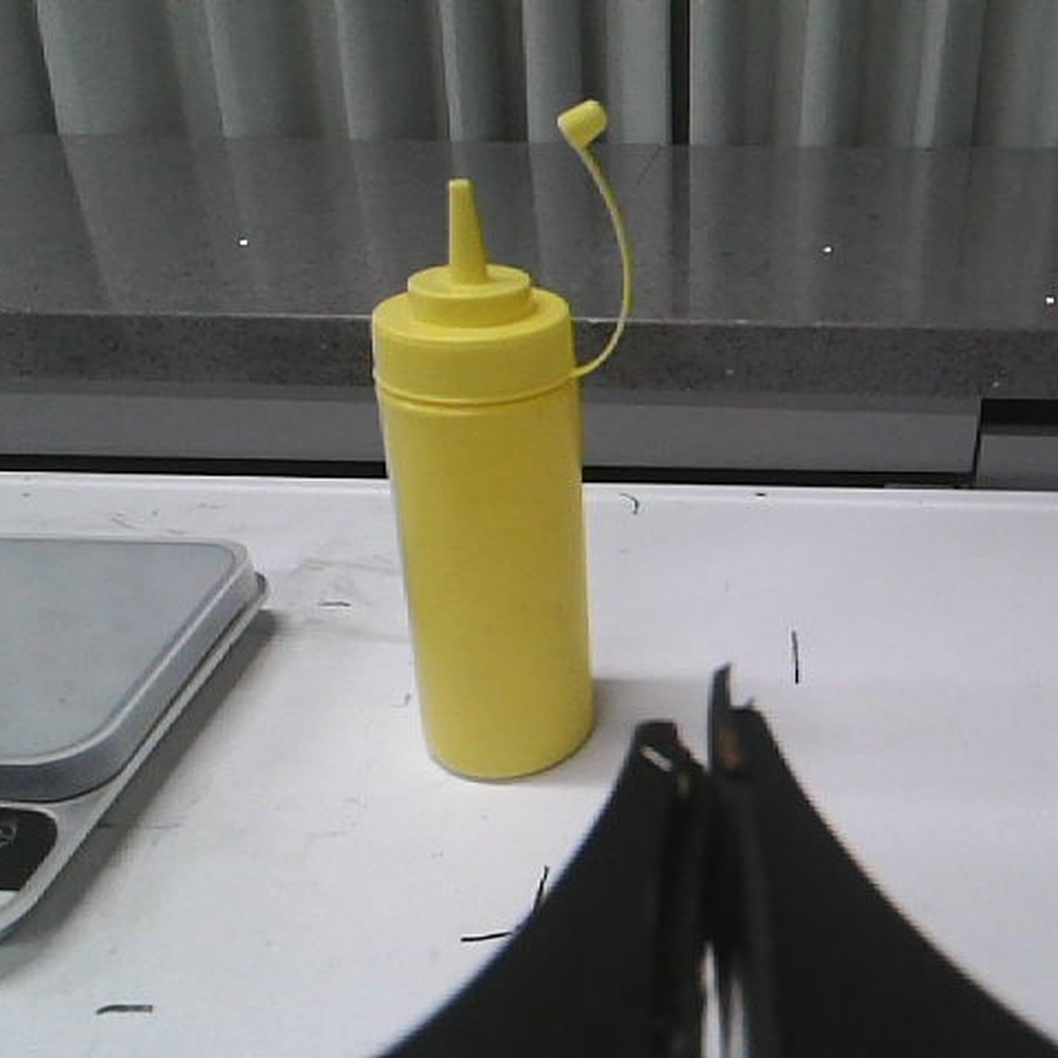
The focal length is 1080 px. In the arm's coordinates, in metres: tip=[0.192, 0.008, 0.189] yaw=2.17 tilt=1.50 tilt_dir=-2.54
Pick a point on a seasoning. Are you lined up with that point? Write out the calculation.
Seasoning: pixel (486, 532)
Where the gripper would land if it went straight down: below the picture
Error right in the picture ≈ -0.069 m
Error up in the picture ≈ 0.217 m
Picture right, in the arm's axes = (cos(yaw), sin(yaw)) = (cos(2.17), sin(2.17)) = (-0.564, 0.826)
Picture up, in the arm's axes = (-sin(yaw), cos(yaw)) = (-0.826, -0.564)
Move = error right × picture right + error up × picture up = -0.069 × (-0.564, 0.826) + 0.217 × (-0.826, -0.564) = (-0.140, -0.179) m
Goal = tip + move = (0.192, 0.008) + (-0.140, -0.179) = (0.052, -0.171) m
Length of the move = √((-0.140)² + (-0.179)²) = 0.227 m
Lined up (within 0.02 m)? 0.227 ≥ 0.02, so no
